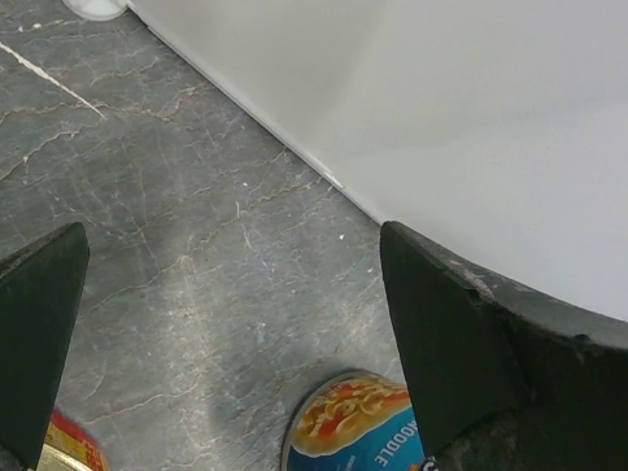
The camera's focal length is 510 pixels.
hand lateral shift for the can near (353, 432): Right: 0.05 meters
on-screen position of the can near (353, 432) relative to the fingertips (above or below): Below
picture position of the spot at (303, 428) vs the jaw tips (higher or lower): Lower
